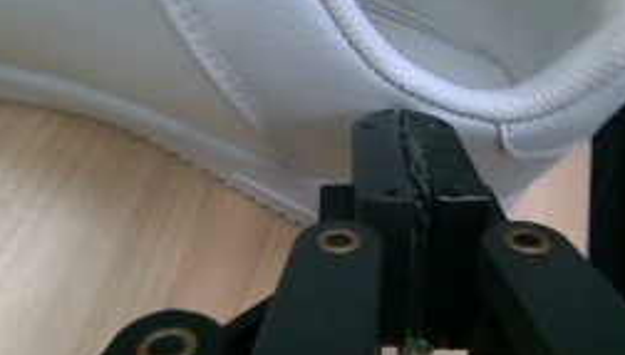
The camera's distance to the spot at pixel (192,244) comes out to 16.0 cm.
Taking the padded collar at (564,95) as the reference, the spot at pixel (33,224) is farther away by 4.5 cm.
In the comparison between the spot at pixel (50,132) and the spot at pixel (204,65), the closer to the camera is the spot at pixel (204,65).
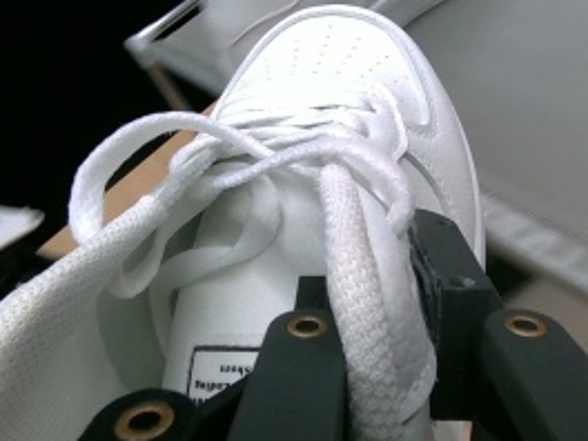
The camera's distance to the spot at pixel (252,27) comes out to 25.8 cm.
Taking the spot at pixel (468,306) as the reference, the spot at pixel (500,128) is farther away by 17.6 cm.
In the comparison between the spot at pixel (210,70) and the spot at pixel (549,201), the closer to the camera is the spot at pixel (549,201).
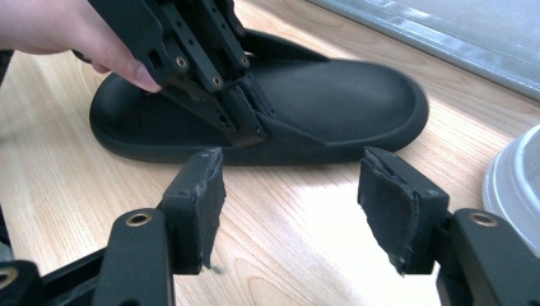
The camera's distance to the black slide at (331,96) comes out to 20.9 cm.
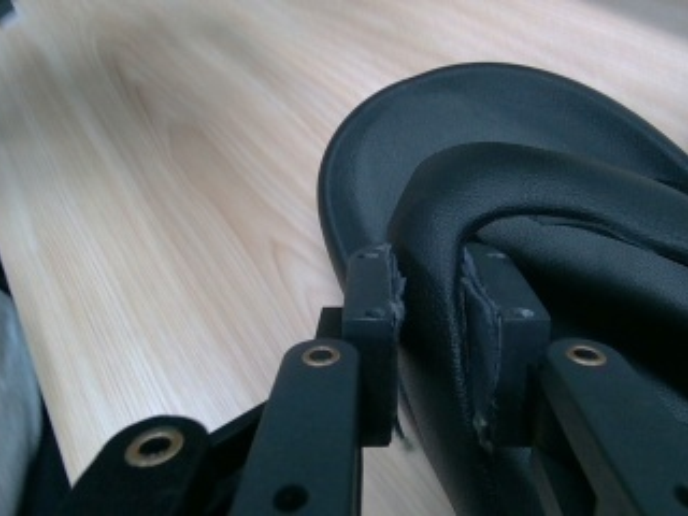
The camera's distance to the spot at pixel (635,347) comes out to 10.3 cm.
